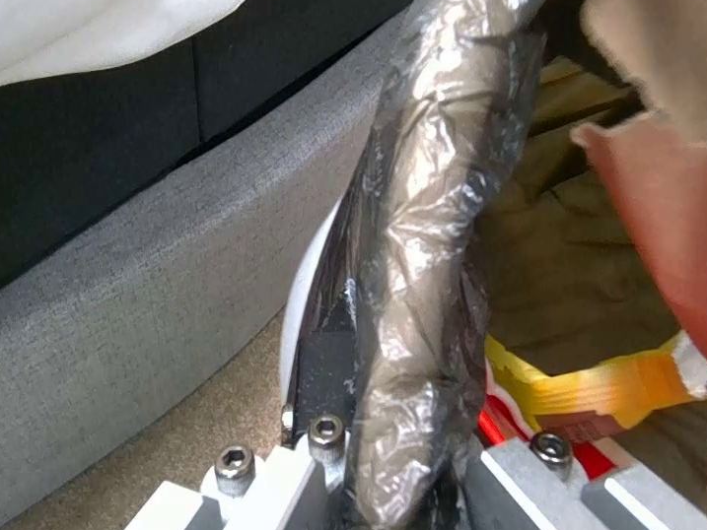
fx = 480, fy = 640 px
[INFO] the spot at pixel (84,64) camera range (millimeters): 207
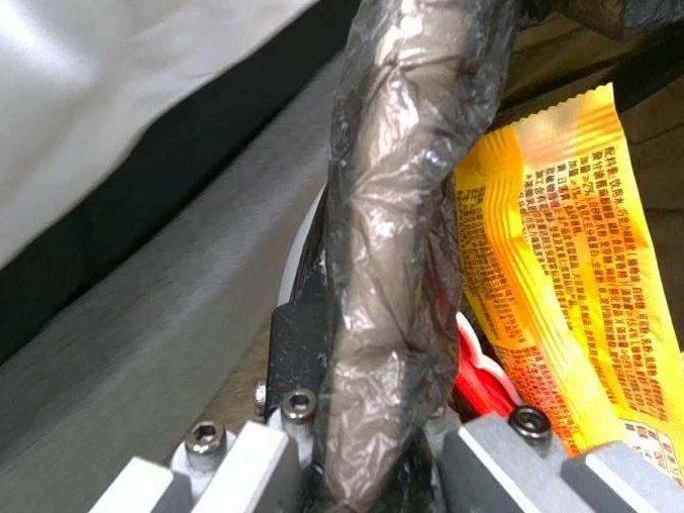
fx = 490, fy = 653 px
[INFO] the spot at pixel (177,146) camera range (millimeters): 311
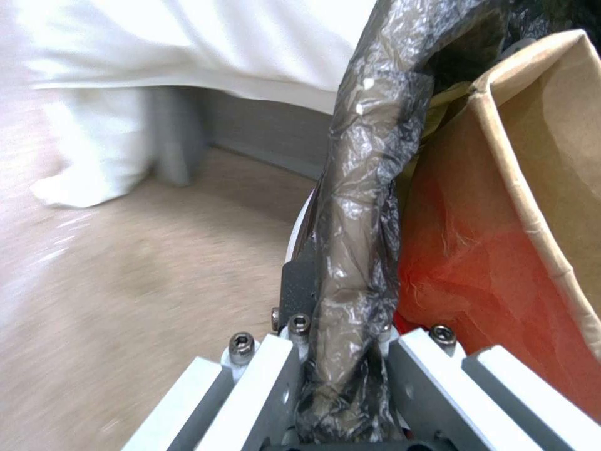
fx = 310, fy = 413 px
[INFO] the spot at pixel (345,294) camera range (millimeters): 98
